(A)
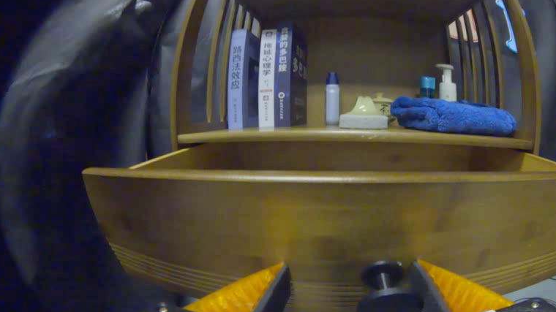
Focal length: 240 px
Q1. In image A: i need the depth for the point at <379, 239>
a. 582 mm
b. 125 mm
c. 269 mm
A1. b

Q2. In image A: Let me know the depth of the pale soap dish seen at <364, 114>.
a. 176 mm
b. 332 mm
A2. b

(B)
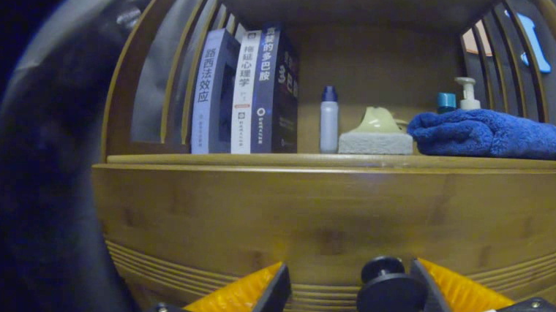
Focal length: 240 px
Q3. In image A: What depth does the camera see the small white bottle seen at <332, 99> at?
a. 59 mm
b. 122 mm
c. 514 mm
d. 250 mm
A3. c

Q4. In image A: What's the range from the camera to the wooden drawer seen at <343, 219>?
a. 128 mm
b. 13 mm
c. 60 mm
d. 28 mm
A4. a

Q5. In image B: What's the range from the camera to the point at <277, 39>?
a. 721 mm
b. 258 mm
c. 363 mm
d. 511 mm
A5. c

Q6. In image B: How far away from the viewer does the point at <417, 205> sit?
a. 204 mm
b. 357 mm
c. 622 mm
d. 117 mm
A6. d

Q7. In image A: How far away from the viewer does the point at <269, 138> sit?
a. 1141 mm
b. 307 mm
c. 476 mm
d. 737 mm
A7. b

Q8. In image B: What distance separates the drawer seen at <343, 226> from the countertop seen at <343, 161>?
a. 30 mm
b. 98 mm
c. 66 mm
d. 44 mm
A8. d

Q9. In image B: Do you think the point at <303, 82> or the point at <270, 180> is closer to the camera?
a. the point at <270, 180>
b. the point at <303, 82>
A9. a

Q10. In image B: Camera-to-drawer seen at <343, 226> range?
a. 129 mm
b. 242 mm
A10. a

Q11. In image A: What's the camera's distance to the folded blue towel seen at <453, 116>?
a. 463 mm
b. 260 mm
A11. b

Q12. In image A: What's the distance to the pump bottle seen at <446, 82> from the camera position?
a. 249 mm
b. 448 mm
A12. b

